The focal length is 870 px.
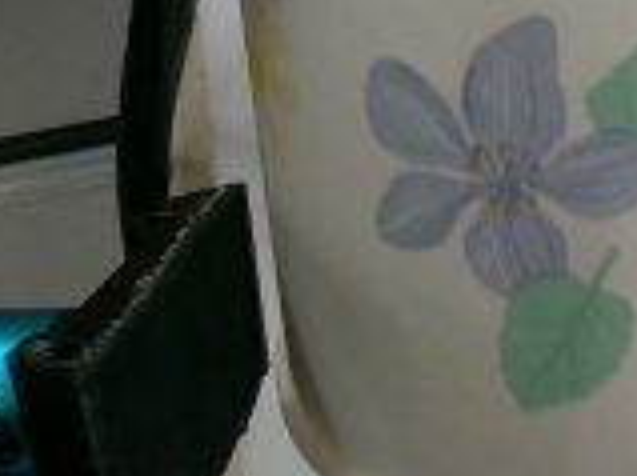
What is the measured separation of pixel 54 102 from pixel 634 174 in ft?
5.719

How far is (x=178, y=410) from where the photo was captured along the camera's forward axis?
9.1 centimetres

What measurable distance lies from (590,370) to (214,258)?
0.047 metres

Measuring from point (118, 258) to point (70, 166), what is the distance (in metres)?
0.268

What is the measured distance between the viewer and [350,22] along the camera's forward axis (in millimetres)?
73

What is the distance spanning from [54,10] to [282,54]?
206.5 centimetres

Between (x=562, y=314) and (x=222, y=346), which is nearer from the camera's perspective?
(x=562, y=314)

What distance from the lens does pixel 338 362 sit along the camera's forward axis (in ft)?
0.287

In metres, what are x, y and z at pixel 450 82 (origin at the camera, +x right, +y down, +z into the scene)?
(0.011, -0.012, 0.069)

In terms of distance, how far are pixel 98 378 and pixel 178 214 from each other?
0.107 feet

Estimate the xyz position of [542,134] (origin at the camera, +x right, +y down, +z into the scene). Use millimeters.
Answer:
(18, -8, 67)

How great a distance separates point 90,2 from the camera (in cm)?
201.1

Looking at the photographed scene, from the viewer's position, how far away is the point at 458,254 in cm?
7.3

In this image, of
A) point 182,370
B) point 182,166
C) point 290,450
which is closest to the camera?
point 182,370

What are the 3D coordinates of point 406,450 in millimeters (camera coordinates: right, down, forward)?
(9, 20, 83)

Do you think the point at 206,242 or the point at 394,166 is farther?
the point at 206,242

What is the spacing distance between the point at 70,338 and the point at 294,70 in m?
0.030

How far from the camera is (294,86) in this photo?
8.2 cm

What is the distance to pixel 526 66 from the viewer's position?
6.6 centimetres

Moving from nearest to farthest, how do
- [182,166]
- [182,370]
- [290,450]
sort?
[182,370] → [290,450] → [182,166]

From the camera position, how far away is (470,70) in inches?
2.68

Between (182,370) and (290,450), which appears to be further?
(290,450)

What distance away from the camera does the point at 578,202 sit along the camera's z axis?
0.222 feet
